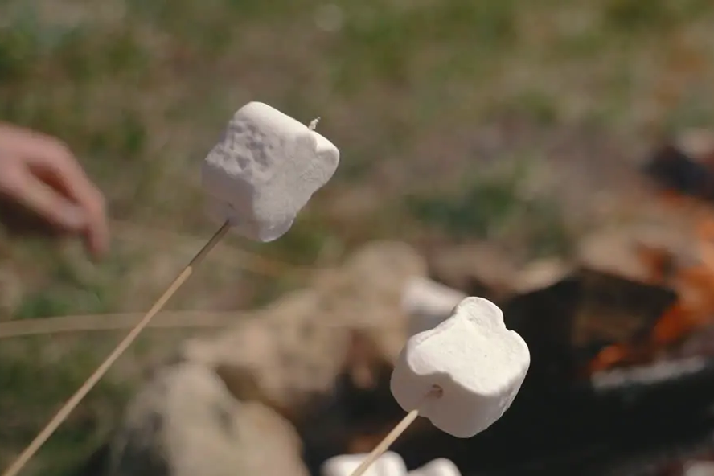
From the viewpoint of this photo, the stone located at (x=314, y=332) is 32.2 in away.
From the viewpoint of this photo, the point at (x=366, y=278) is 34.5 in away.
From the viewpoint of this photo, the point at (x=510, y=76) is 47.2 in away.
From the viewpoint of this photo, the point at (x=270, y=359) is 31.1 in away.
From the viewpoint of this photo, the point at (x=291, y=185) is 22.7 in away.
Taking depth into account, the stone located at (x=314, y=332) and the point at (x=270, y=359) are 1.6 in apart.
